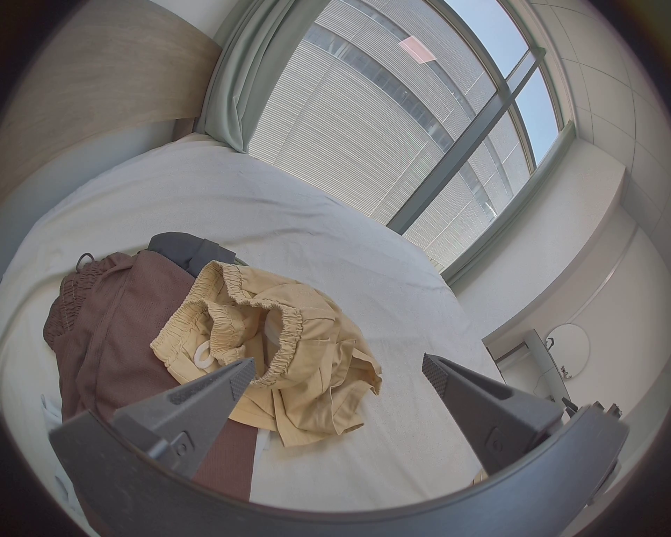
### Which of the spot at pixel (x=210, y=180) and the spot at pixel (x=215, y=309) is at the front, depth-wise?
the spot at pixel (x=215, y=309)

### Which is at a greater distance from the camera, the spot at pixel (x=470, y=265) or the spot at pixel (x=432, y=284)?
the spot at pixel (x=470, y=265)

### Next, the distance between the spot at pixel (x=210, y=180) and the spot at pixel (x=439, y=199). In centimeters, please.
158.7 cm

